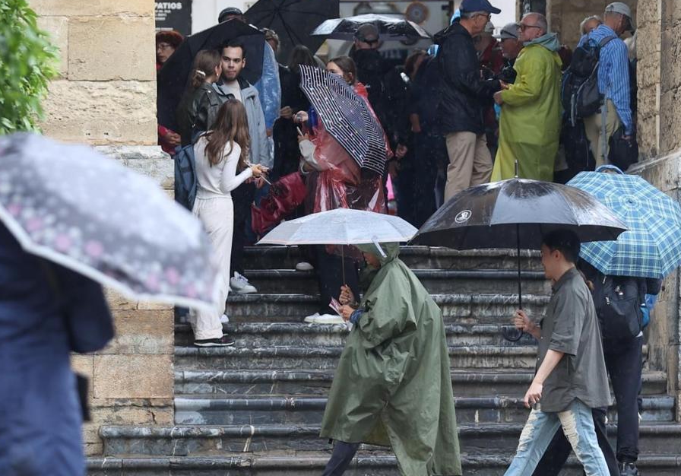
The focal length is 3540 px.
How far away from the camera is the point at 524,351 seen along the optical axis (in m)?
22.8

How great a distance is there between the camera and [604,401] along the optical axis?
1689 cm

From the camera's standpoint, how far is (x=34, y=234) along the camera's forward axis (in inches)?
347

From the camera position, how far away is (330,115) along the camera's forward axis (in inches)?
931

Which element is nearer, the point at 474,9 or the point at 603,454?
the point at 603,454

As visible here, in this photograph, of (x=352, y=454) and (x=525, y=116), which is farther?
(x=525, y=116)

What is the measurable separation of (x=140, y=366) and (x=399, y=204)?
724cm

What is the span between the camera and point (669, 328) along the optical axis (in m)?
22.1

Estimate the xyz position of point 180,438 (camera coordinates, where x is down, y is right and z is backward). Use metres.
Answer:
(1.17, -0.94, -20.73)

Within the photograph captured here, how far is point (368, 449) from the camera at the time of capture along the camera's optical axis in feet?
68.8

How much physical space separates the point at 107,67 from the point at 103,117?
1.00 feet

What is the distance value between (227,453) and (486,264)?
531 cm

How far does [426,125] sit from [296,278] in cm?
217

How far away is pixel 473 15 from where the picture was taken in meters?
25.9

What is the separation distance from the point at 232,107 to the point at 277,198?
10.1 feet

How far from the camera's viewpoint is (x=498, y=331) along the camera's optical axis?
23.4 m

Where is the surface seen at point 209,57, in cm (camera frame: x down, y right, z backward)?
(-120, -87, -2358)

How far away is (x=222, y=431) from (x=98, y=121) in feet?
6.78

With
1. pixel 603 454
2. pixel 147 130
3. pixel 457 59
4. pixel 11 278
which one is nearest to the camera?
pixel 11 278

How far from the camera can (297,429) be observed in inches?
817

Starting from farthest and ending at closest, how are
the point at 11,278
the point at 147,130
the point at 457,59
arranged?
the point at 457,59 > the point at 147,130 > the point at 11,278

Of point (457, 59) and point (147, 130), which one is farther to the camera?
point (457, 59)

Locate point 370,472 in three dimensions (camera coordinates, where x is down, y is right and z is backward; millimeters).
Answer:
(1335, 171, -20193)
